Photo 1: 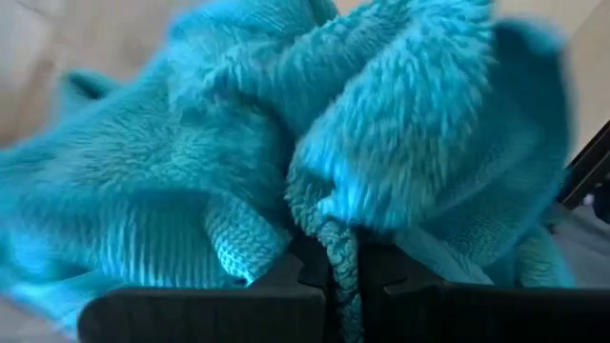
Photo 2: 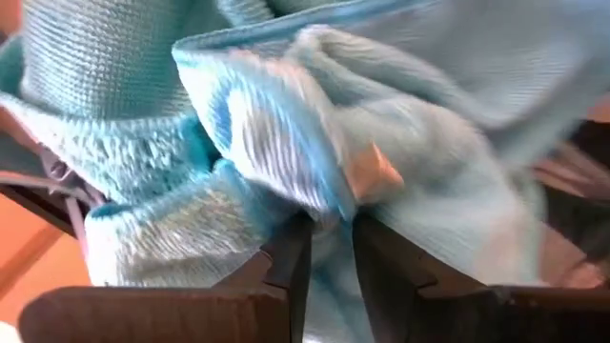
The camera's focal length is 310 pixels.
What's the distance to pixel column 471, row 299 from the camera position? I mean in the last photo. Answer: approximately 1.7 inches
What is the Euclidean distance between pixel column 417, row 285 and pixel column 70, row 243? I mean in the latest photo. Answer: approximately 9.8 inches
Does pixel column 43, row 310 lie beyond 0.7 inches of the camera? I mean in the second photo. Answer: yes
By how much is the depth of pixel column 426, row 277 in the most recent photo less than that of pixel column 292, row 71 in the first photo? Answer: 1.4 inches
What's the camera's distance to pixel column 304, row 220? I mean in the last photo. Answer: approximately 3.7 inches
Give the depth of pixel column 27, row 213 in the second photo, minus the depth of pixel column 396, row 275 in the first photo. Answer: 5.5 inches
